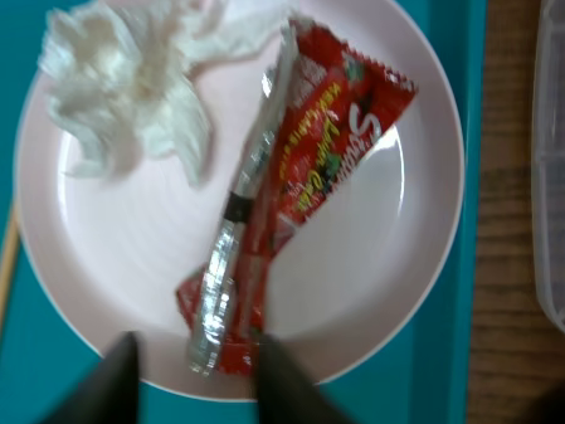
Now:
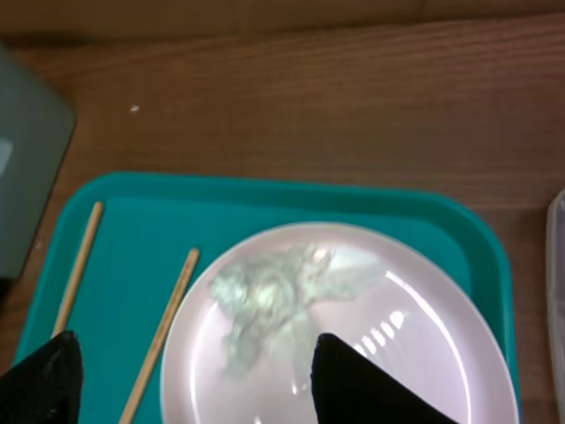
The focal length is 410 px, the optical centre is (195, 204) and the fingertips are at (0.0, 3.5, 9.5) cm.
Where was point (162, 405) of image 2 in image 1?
[23, 233]
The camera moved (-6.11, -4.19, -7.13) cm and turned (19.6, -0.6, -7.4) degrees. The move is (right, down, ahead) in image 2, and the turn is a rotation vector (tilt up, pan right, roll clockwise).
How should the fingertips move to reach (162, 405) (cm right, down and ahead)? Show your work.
Same point in image 1: (23, 233)
Lens distortion: small
With the camera's turn undone = (23, 233) rotated by (-19.6, 0.6, 7.4) degrees = (3, 358)
Shift in x = 3 − 162 = -159 px
Pixels from centre = 3 − 195 = -192 px
Depth = (focal length × move right − pixels from centre × move ahead) / shift = (410 × (-6.11) − (-192) × (-7.13)) / (-159) = (-2505.1 − 1368.96) / (-159) = -3874.06 / (-159) = 24.4 cm
Right of the camera ≈ -1.9 cm
Down from the camera ≈ 12.1 cm
Offset = (right, down, depth) − fingertips = (-1.9, 12.1, 24.4) − (0.0, 3.5, 9.5) = (-1.9, 8.6, 14.9) cm
Between the fingers? no
